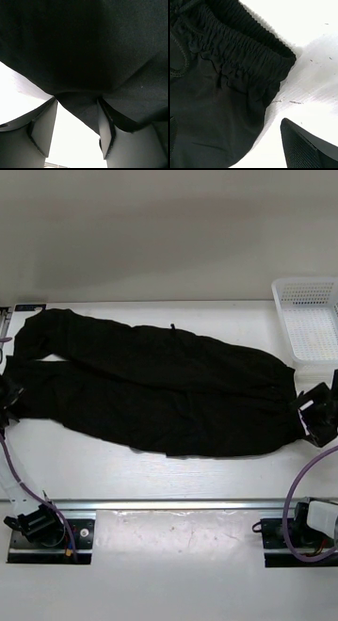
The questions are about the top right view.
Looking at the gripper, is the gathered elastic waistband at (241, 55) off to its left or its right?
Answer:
right
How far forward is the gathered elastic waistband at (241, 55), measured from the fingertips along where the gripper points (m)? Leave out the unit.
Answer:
0.052
